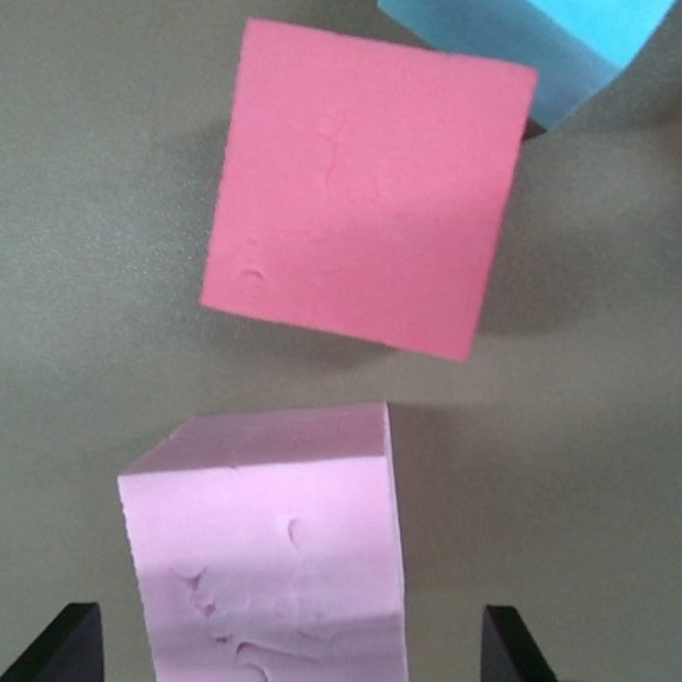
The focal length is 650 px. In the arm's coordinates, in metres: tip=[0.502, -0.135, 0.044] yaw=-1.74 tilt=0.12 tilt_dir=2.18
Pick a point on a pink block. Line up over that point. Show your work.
Pink block: pixel (372, 152)
Going straight down, the gripper lands at: (291, 641)
Offset right in the picture ≈ 0.022 m
Offset up in the picture ≈ 0.115 m
Picture right, in the arm's axes = (cos(yaw), sin(yaw)) = (cos(-1.74), sin(-1.74)) = (-0.168, -0.986)
Picture up, in the arm's axes = (-sin(yaw), cos(yaw)) = (0.986, -0.168)
Move = offset right × picture right + offset up × picture up = 0.022 × (-0.168, -0.986) + 0.115 × (0.986, -0.168) = (0.110, -0.041) m
Target = tip + move = (0.502, -0.135) + (0.110, -0.041) = (0.612, -0.176) m
Length of the move = √(0.110² + (-0.041)²) = 0.117 m
Lined up already (within 0.02 m)? 0.117 ≥ 0.02, so no
